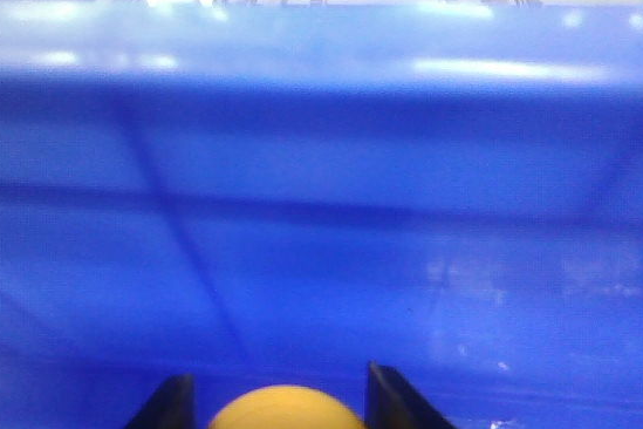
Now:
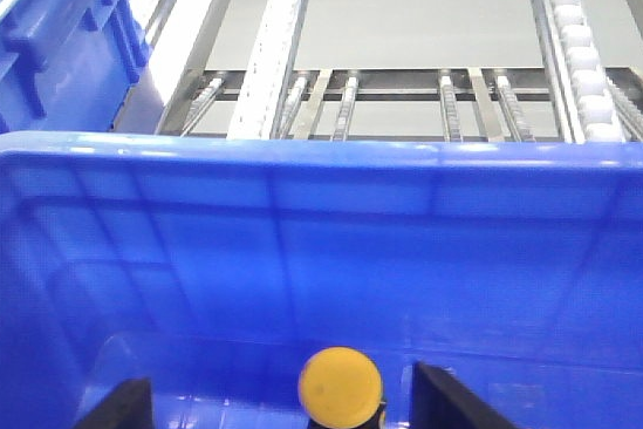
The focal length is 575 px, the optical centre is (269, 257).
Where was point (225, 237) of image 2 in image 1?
[68, 239]
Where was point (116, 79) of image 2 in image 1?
out of view
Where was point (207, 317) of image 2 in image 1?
[89, 343]
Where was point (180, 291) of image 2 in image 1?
[24, 312]
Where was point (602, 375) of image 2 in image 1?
out of view
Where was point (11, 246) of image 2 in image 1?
out of view
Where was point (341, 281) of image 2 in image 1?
[330, 312]
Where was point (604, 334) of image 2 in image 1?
out of view
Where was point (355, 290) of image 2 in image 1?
[357, 323]
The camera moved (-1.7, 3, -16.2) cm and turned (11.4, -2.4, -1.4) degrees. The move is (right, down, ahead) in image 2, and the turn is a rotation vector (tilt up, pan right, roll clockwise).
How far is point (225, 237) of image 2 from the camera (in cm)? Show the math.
Same point in image 1: (68, 239)
Lens distortion: small
Without the rotation = (68, 239) rotated by (-11.4, 2.4, 1.4) degrees = (91, 349)
Shift in x = 91 - 225 = -134 px
Pixels from centre = 91 - 269 = -178 px
Depth = (focal length * move right - pixels from centre * move ahead) / shift = (575 * (-1.7) - (-178) * (-16.2)) / (-134) = (-977.5 - 2883.6) / (-134) = -3861.1 / (-134) = 28.8 cm
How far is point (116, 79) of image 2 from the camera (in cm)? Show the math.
Same point in image 1: out of view, so can't triangulate
Depth ≈ 53.2 cm
